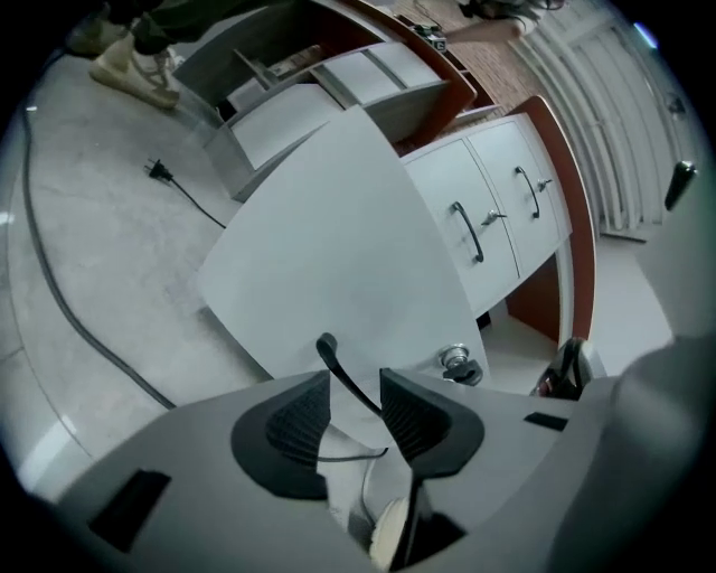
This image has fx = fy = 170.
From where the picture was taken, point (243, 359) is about 19.0 centimeters away.
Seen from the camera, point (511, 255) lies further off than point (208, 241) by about 4.4 centimeters.
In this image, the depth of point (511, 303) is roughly 67.7 centimeters.
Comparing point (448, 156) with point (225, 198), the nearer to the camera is point (448, 156).
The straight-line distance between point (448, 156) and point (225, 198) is 47.3 centimeters.
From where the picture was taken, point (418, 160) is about 22.4 centimeters away.
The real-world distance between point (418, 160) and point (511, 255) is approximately 25.5 centimeters.
